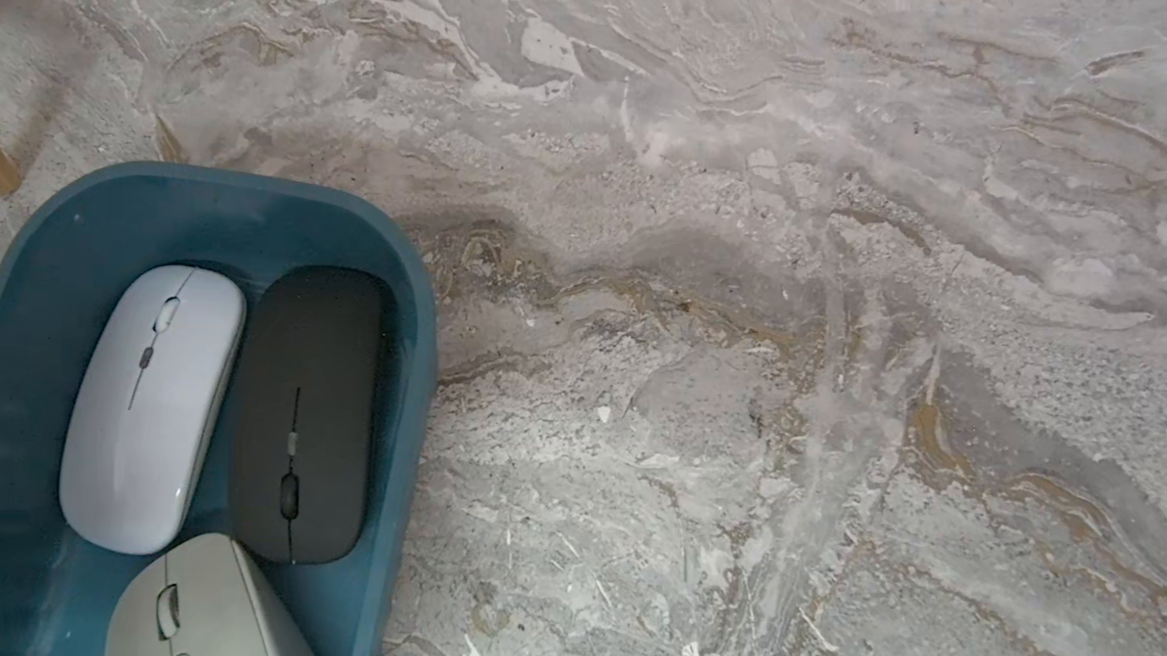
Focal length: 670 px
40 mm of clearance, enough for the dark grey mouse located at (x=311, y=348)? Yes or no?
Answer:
no
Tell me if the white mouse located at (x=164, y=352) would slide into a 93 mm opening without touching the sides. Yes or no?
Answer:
yes
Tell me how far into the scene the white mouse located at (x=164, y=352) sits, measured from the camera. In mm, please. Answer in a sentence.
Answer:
I'd say 269 mm.
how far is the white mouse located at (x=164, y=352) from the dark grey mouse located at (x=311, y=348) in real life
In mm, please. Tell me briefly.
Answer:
Just about 61 mm.
